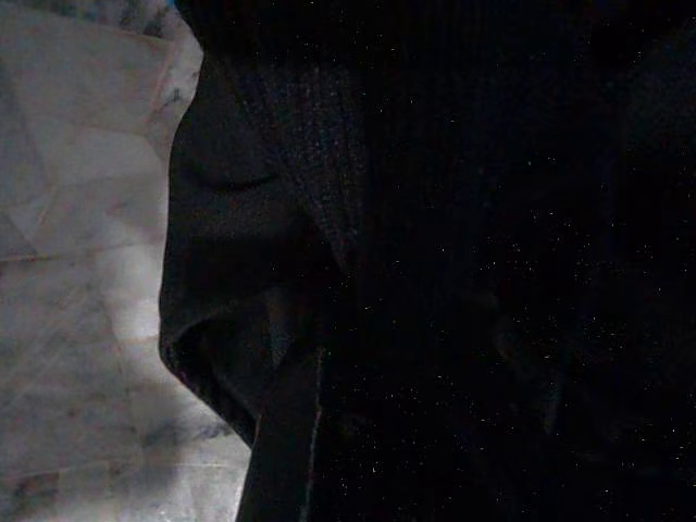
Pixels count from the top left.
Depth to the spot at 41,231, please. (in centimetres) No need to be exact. 68 centimetres
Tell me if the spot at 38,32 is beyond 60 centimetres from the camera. yes
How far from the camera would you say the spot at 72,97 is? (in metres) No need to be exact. 0.74 metres
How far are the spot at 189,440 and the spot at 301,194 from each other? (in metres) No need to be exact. 0.66 metres
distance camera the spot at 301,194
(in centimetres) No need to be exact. 6 centimetres
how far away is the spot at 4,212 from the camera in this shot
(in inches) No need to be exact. 27 inches
